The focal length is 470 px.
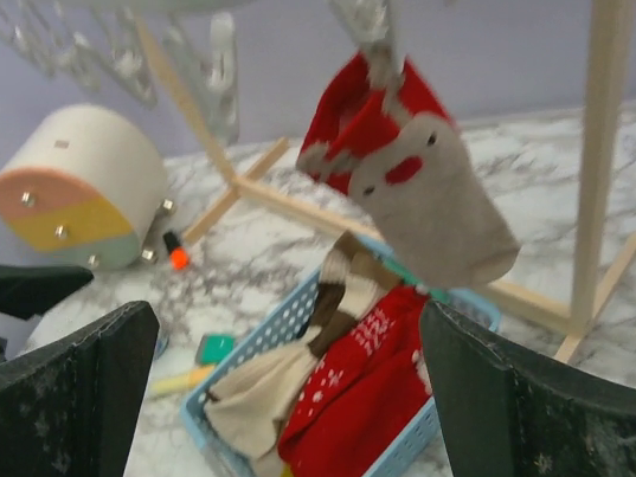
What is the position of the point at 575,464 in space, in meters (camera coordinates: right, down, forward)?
(0.035, 0.030, 0.062)

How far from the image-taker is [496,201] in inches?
24.88

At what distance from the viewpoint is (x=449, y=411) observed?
0.115 m

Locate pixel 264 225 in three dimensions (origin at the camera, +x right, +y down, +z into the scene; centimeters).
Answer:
(-8.9, -2.1, 77.7)

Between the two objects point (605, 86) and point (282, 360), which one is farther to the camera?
point (282, 360)

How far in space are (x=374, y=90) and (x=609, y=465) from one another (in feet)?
0.577

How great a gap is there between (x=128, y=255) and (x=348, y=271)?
0.432 metres

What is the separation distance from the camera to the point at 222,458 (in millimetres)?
459

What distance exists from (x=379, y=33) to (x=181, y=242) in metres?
0.709

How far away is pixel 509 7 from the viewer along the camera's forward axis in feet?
2.028

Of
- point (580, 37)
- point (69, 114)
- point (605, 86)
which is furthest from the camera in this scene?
point (69, 114)

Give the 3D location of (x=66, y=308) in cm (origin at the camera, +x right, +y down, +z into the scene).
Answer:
(-46.2, 12.9, 83.2)

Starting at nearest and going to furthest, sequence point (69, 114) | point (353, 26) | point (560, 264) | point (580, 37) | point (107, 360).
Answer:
point (107, 360), point (353, 26), point (560, 264), point (580, 37), point (69, 114)

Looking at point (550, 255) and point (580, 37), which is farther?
point (580, 37)

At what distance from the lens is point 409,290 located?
1.664 ft

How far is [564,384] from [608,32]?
9.04 inches

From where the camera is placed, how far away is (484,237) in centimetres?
30.6

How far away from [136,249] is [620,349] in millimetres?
688

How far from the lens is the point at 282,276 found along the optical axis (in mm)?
688

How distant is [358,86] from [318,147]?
0.107ft

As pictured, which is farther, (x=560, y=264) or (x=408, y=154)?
(x=560, y=264)

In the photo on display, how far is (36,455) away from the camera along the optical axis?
3.09 inches

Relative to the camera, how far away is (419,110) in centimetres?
22.4
